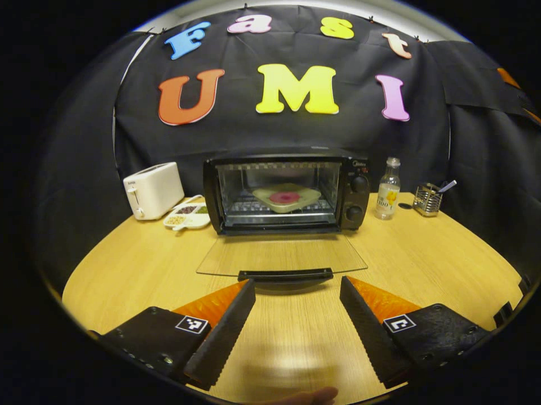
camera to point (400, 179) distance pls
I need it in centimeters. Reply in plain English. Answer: Its depth is about 67.3 cm.
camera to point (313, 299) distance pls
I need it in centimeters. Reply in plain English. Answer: Its depth is about 22.9 cm.
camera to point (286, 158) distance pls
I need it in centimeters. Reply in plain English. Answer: Its depth is about 32.1 cm.
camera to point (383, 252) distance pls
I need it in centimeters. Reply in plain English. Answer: Its depth is about 31.1 cm.
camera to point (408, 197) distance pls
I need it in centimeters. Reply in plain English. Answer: Its depth is about 58.5 cm.
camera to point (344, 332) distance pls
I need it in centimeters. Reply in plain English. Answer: Its depth is about 16.2 cm.
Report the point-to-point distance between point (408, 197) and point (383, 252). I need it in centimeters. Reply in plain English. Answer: 45.5 cm or so.
